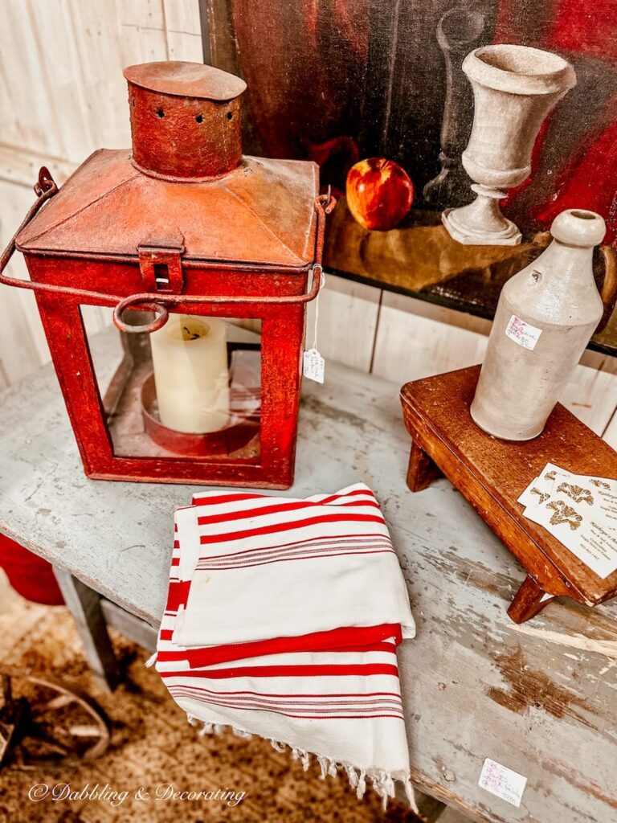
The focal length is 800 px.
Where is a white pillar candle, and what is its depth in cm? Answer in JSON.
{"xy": [192, 374], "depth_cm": 78.9}
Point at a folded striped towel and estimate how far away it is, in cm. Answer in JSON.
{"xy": [292, 627], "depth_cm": 65.5}
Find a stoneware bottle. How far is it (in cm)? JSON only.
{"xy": [540, 331], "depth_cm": 66.6}
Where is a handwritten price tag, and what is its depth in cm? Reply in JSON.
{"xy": [503, 782], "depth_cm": 61.8}
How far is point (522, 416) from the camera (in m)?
0.73
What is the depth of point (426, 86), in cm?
75.3
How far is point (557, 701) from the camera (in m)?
0.66
